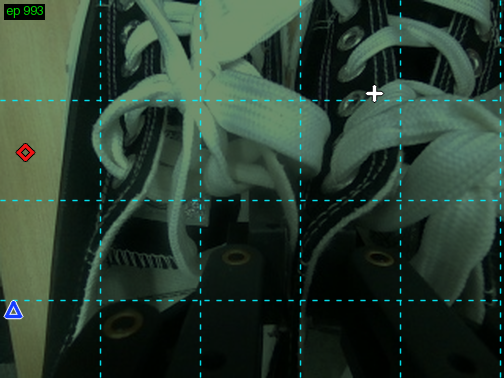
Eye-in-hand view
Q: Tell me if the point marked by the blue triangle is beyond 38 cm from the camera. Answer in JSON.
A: {"value": false}
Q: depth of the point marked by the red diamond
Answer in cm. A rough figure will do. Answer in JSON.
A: {"value_cm": 26}
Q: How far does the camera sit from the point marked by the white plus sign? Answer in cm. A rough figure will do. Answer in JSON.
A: {"value_cm": 9}
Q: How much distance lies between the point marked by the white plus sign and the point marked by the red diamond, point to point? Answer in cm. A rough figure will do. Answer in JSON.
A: {"value_cm": 27}
